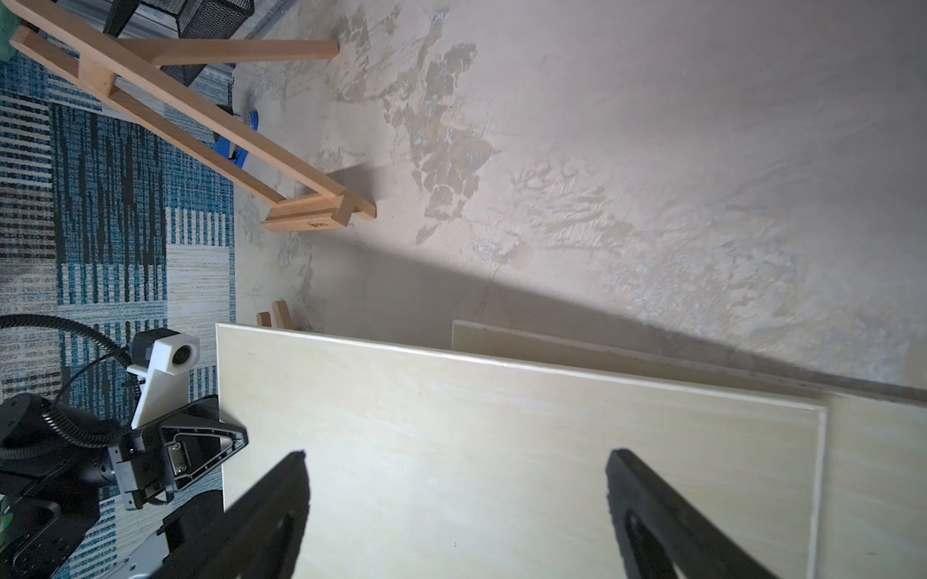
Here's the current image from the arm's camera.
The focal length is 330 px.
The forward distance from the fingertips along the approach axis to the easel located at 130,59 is 8.8 in.
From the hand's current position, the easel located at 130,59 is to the left.
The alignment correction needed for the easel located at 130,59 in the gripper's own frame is 9.7 in left and 4.8 in up.
